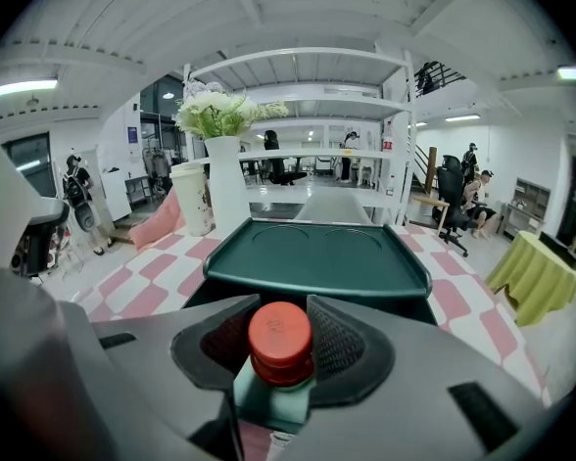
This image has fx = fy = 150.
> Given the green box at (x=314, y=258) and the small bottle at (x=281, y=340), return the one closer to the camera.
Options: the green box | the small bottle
the small bottle
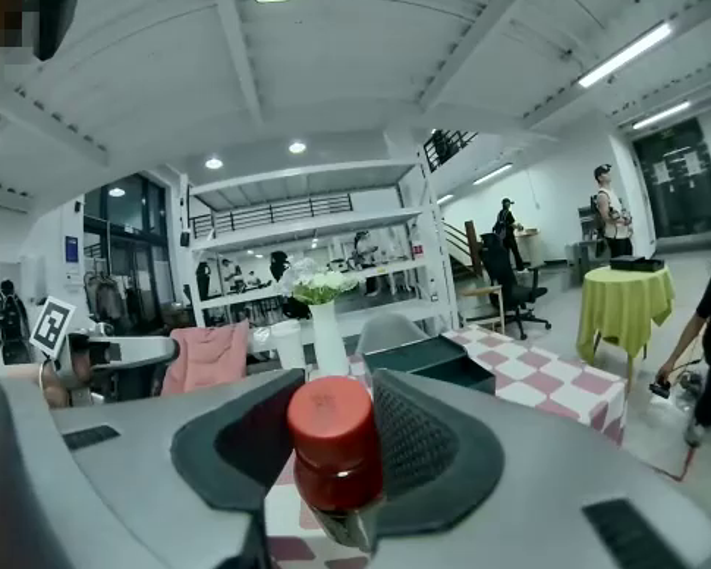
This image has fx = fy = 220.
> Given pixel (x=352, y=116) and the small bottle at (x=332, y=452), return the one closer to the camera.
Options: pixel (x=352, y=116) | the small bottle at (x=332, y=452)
the small bottle at (x=332, y=452)
